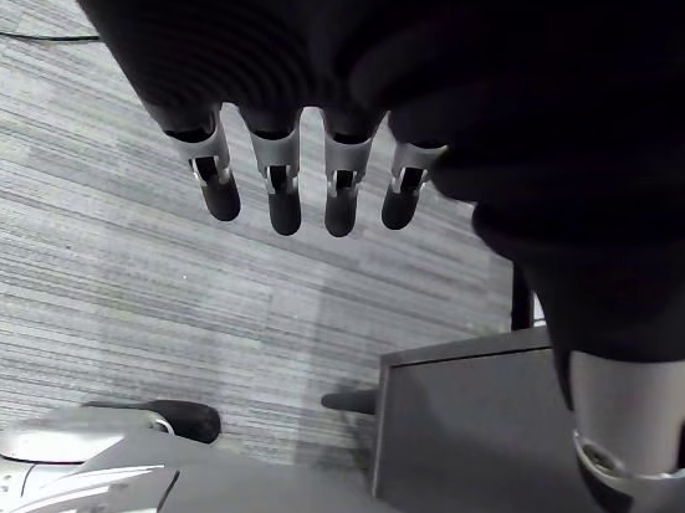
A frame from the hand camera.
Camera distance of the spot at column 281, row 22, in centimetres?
6.3 cm

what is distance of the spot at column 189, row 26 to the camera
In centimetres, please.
6.4 cm

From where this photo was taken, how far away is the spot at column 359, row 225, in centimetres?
74.0 cm

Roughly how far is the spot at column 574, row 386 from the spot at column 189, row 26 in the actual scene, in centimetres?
9.0 cm

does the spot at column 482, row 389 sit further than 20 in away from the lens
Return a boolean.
False

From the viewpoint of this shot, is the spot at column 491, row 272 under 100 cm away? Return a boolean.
True

